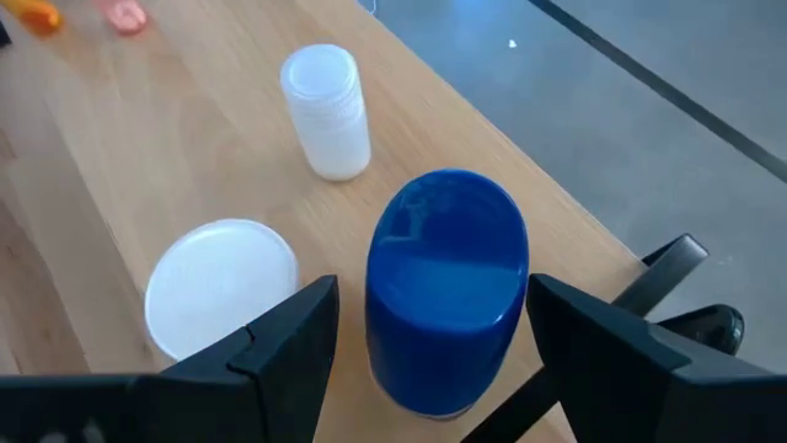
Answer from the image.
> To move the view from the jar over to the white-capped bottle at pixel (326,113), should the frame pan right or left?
left
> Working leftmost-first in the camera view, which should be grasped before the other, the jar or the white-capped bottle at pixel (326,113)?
the white-capped bottle
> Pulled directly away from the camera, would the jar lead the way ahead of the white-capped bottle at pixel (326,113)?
no
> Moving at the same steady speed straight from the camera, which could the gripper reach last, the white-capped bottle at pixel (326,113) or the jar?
the white-capped bottle
